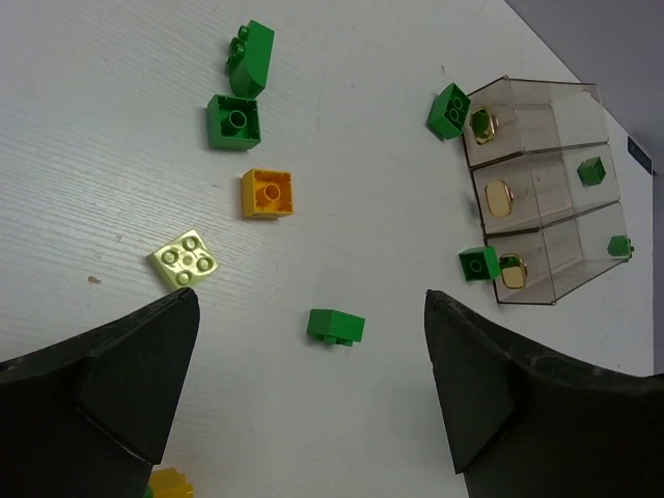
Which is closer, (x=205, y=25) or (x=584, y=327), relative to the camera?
(x=205, y=25)

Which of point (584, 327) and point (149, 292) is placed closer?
point (149, 292)

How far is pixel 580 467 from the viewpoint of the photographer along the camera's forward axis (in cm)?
6.1

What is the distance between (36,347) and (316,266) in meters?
0.196

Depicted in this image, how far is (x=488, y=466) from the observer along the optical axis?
0.091m

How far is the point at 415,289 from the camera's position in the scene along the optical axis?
39.6cm

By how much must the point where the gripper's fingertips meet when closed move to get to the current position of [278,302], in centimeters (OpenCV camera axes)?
(-3.0, 2.1, 16.5)

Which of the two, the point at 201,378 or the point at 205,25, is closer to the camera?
the point at 201,378

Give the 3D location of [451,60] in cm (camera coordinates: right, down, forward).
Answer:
(14.6, -22.1, 46.4)

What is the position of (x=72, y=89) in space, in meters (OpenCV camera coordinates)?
(-0.157, -0.102, 0.251)

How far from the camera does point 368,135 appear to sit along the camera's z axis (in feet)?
1.256

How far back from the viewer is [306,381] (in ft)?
1.054

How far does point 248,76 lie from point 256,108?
0.022 m

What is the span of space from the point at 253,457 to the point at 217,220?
173 millimetres

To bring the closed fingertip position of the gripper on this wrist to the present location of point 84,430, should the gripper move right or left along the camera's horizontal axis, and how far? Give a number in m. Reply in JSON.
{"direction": "left", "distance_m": 0.043}

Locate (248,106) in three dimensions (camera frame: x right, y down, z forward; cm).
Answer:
(-5.5, -10.7, 29.7)

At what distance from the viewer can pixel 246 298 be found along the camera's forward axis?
0.301 meters

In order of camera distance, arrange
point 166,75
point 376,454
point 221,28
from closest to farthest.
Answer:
point 166,75
point 221,28
point 376,454

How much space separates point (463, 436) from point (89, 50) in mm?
300

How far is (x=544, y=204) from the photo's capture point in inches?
21.41

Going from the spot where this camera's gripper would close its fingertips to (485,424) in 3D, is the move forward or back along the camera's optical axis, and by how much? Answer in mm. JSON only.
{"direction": "back", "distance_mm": 58}

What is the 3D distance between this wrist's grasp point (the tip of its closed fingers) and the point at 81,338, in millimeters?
75

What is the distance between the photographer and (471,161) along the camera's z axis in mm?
457

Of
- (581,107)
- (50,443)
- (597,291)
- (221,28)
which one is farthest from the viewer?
(597,291)

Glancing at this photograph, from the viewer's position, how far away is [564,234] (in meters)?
0.566

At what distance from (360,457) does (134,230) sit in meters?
0.254

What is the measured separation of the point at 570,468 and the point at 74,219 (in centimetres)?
26.9
